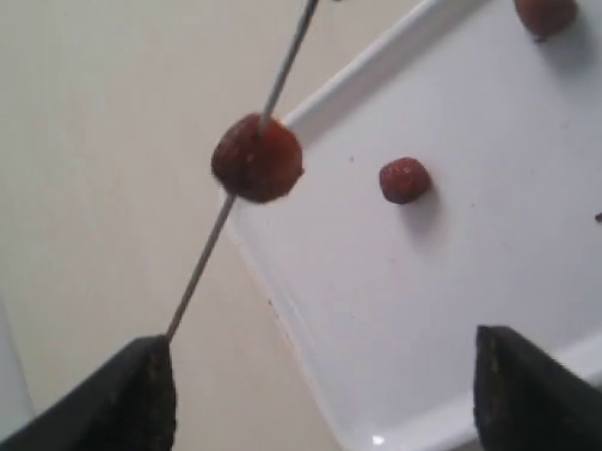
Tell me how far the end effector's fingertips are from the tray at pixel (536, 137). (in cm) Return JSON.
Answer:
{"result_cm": 20.0}
